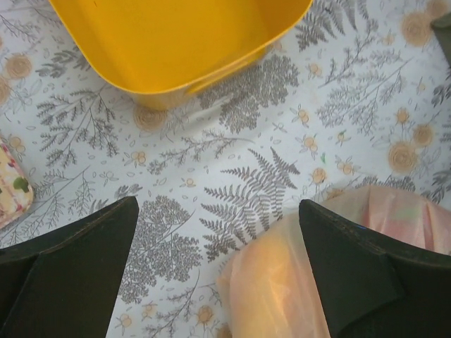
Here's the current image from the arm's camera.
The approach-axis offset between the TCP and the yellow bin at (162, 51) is 23.7 cm.
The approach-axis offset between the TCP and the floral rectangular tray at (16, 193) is 9.7 cm.
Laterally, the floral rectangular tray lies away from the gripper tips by 23.1 cm left.
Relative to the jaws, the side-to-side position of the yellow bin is 6.9 cm left.
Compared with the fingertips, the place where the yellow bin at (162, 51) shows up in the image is higher.
